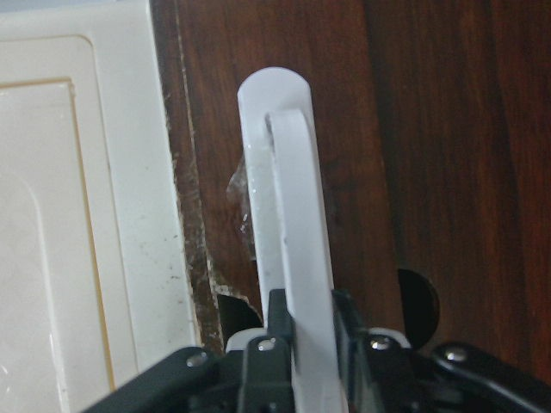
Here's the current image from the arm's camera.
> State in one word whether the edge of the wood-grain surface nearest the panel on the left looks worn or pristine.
Worn
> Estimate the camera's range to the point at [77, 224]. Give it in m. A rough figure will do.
0.18 m.
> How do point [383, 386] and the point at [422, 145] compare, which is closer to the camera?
Point [383, 386].
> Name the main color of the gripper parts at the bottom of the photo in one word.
Black
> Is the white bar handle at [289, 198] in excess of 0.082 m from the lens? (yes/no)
Yes.
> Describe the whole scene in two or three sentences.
A long white bar with a rounded white backing stands out against a dark brown wood-grain surface, with the black parts of a gripper at the bottom of the view. On the left is a glossy cream-white panel with a raised border. The wood-grain surface has a scuffed edge and a bit of clear plastic film or tape beside the bar.
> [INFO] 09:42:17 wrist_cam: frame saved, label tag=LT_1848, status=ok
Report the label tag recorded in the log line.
The label tag is LT_1848.
